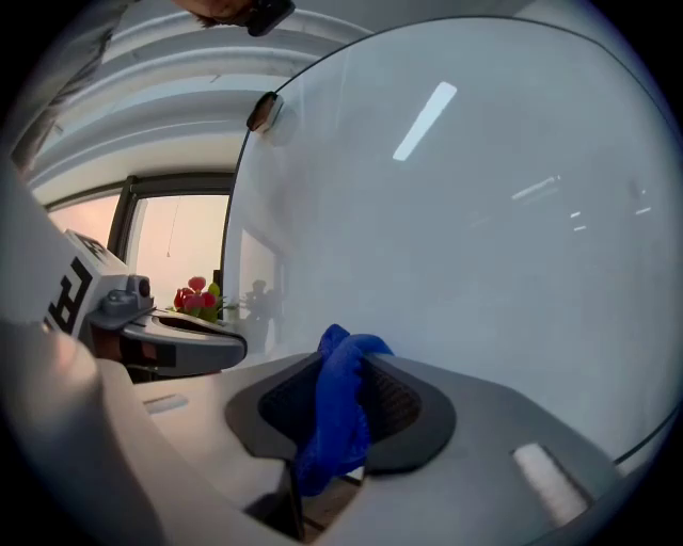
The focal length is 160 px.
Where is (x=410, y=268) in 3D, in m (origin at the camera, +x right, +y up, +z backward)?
(0.057, 0.003, -0.132)

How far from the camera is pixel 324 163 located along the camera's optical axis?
0.187 meters

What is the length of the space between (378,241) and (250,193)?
28.9cm

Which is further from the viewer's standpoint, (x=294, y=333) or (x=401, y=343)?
(x=294, y=333)

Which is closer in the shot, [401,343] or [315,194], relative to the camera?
[401,343]

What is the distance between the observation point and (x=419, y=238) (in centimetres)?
12.9

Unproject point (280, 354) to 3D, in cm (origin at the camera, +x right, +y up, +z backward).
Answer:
(-8.9, -11.6, -20.2)

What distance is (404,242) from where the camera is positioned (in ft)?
0.443

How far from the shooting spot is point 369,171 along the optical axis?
6.15 inches

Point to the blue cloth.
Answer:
[338, 410]

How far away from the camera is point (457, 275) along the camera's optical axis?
0.113 meters

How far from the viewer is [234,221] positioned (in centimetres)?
30.8

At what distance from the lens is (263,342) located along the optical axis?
0.223 metres

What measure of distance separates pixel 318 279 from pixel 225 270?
0.267m

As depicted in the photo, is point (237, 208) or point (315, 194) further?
point (237, 208)

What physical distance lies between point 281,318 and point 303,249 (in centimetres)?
9.8

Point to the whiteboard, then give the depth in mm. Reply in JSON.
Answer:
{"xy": [480, 235], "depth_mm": 105}

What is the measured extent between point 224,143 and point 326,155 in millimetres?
816

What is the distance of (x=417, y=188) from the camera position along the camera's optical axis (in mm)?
131
